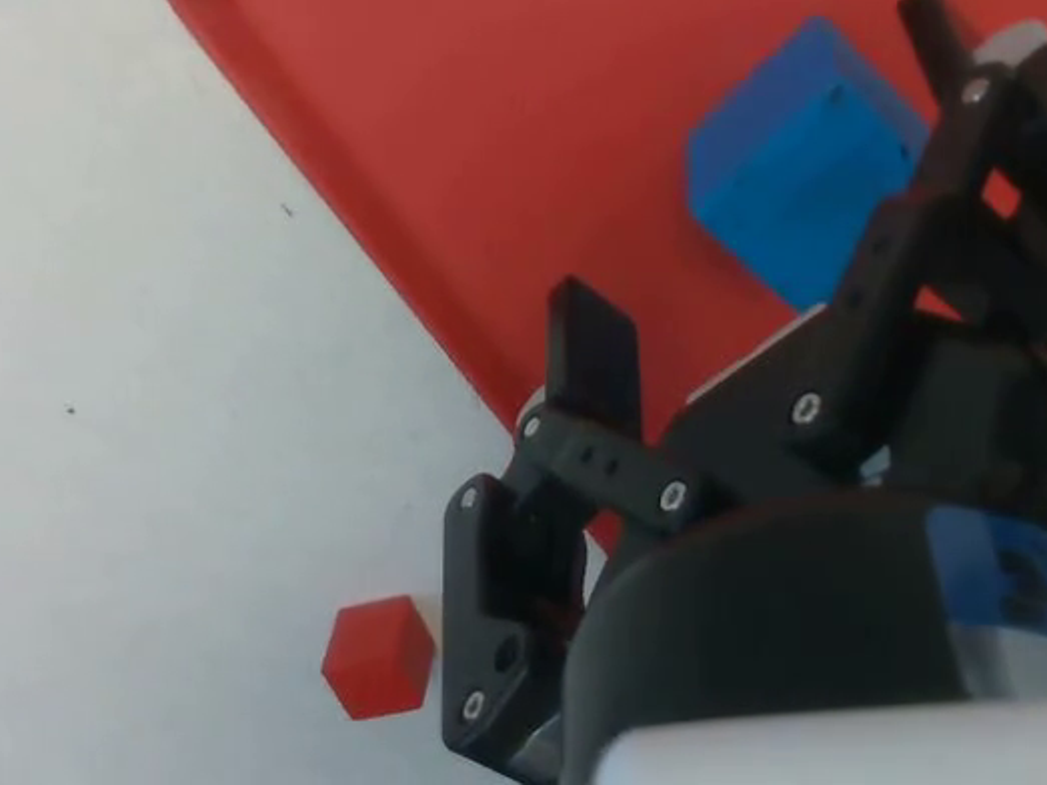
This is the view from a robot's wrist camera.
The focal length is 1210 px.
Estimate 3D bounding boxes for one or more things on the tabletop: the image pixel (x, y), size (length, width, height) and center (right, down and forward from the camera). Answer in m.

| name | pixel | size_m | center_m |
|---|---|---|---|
| red cube | [379, 657] | [0.031, 0.029, 0.030] | [-0.050, 0.094, 0.454] |

